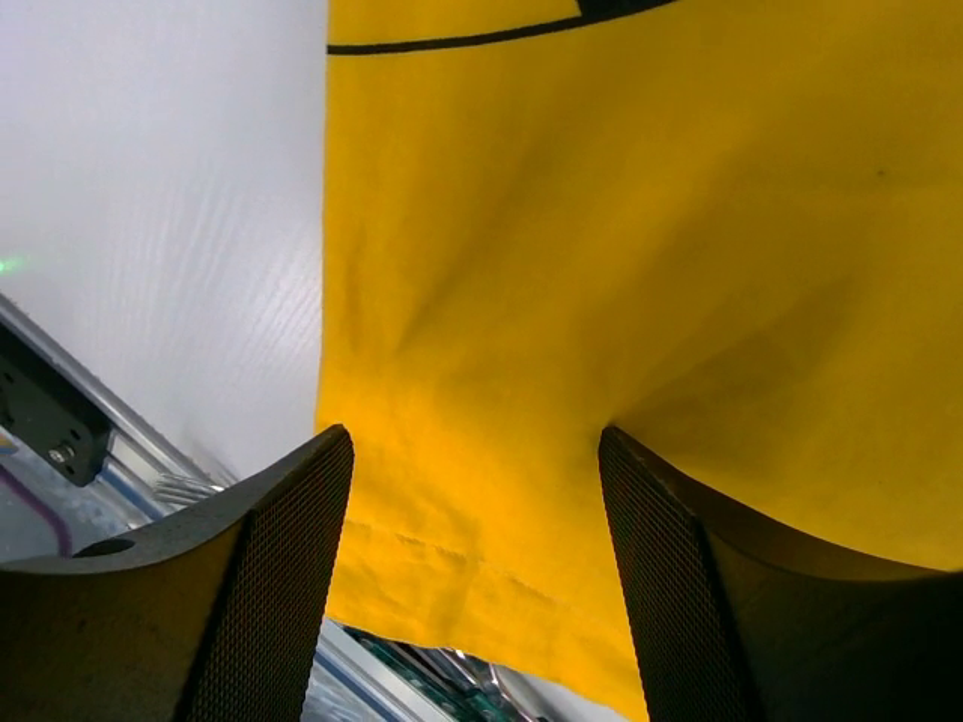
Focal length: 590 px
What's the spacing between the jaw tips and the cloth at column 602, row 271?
54 millimetres
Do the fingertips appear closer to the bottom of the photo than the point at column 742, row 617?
no
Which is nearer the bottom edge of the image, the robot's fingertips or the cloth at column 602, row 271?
the robot's fingertips
